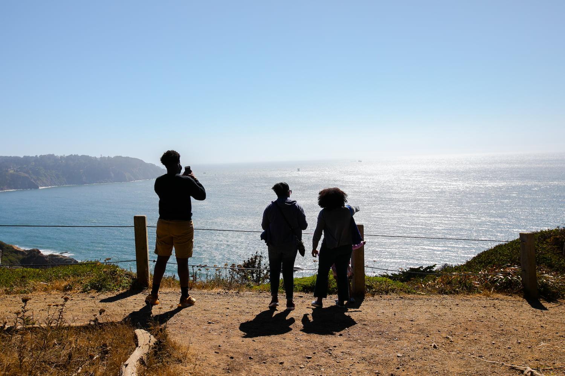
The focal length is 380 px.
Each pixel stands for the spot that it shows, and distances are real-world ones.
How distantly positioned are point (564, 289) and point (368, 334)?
4.74m

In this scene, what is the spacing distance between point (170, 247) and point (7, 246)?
42090mm

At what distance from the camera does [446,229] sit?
51406 millimetres

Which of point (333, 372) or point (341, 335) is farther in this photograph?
point (341, 335)

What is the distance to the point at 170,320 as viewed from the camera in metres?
5.05

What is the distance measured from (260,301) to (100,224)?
200 feet

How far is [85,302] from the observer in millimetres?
5957

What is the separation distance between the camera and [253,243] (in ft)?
154

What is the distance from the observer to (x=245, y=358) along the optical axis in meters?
3.87

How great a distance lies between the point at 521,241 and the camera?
267 inches

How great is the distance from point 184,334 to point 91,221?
69062mm

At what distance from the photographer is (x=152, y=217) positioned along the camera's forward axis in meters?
62.5

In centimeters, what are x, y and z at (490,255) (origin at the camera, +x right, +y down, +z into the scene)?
(624, 203, 1141)

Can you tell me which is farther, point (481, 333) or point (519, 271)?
point (519, 271)

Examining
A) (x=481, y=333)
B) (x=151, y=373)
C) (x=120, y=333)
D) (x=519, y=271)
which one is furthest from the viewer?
(x=519, y=271)

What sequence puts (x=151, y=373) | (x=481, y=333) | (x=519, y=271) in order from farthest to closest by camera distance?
(x=519, y=271), (x=481, y=333), (x=151, y=373)

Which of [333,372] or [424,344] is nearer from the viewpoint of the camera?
[333,372]

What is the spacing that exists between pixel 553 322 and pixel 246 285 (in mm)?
5365

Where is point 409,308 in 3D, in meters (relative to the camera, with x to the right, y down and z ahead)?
(1.98, 1.90, 5.95)

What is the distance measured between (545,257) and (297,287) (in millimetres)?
6432

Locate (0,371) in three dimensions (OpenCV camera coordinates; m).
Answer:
(-2.31, 1.51, 3.12)

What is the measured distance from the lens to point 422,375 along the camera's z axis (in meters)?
3.59

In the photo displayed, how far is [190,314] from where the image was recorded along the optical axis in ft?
17.5
